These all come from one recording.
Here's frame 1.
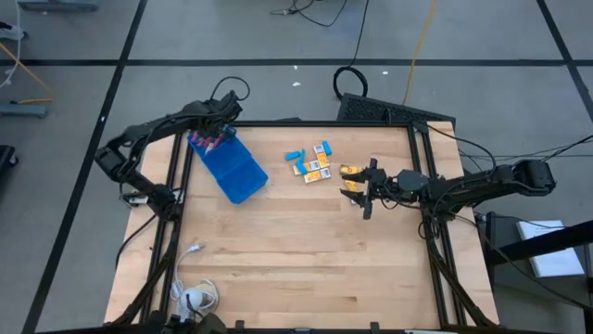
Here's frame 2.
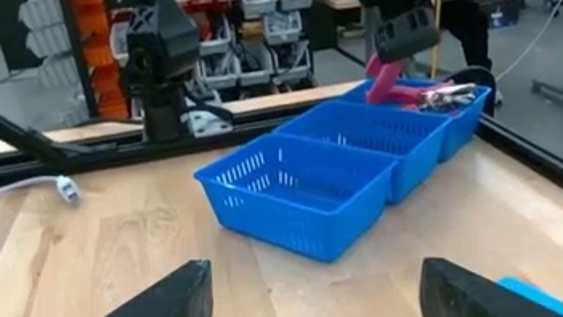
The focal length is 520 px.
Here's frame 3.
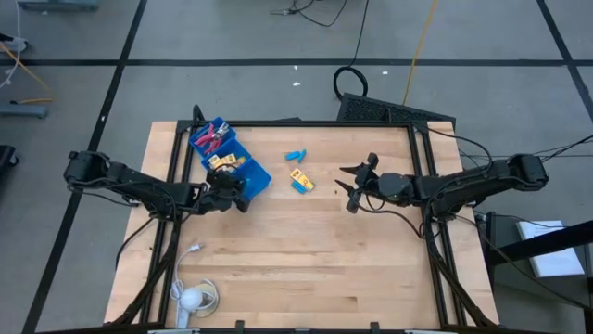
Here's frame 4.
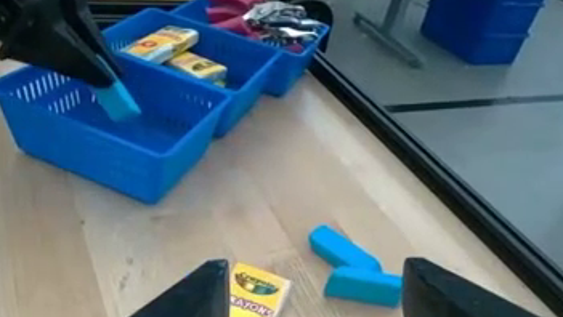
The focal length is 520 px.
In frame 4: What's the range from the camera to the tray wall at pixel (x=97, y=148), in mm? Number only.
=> 361
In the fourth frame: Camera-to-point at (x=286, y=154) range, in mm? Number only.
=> 480
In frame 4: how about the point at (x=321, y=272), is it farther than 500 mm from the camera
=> Nope
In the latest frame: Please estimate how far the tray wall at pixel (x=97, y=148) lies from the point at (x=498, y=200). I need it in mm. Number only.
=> 1983
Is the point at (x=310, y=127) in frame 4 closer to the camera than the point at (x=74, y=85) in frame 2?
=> Yep
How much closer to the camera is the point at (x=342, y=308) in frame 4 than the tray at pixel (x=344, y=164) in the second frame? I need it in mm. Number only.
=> 143
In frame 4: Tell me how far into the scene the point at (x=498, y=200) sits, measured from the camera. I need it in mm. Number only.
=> 2070
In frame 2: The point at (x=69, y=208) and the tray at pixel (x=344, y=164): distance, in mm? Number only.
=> 305
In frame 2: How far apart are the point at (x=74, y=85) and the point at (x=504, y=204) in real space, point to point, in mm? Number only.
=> 2644
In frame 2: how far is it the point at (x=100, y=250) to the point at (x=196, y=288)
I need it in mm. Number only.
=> 423
